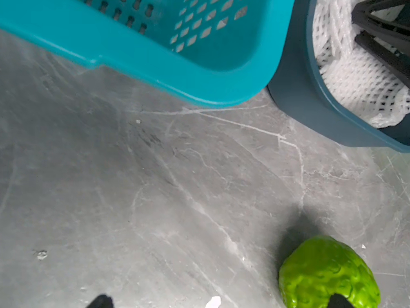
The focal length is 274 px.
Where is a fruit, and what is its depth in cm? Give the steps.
Location: (321, 279)
Edge pixels: (284, 305), (370, 270)
Size in pixels = √((370 − 284)² + (305 − 270)²) = 93 px
True size ≈ 6.8 cm
Distance = focal length × true size / size in pixels = 274 × 6.8 / 93 = 20.0 cm
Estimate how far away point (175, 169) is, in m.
0.199
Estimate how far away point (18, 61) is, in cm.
16.0
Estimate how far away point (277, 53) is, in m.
0.119
